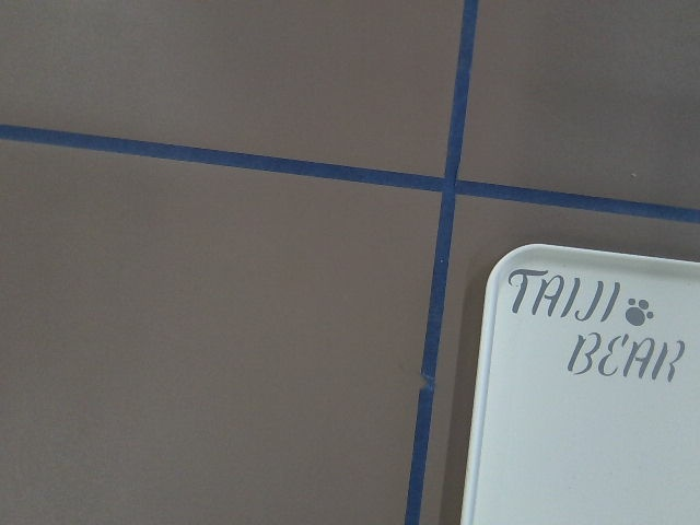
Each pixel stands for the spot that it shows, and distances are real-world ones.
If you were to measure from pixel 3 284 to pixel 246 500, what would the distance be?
22.0 centimetres

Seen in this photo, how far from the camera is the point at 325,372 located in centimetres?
34.8

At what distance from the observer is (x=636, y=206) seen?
356mm

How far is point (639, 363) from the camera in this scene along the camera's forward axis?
353 millimetres

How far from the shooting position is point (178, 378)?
34.5cm

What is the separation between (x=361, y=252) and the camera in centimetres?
35.0

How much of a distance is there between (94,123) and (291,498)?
28.8cm

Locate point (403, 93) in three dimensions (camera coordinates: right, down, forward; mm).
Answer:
(36, -119, 351)

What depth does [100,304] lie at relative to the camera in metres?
0.344

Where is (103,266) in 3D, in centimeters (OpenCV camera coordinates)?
(-16.7, 0.1, 34.4)

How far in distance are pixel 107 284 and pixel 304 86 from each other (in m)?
0.190

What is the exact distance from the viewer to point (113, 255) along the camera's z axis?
1.131 ft

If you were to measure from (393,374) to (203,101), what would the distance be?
0.747ft

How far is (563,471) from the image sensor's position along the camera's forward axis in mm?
349

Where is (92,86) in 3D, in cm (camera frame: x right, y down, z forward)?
(-17.6, -12.1, 34.5)

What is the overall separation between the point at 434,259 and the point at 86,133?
9.93 inches

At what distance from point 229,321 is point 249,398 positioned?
0.179ft

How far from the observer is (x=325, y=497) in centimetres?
34.7
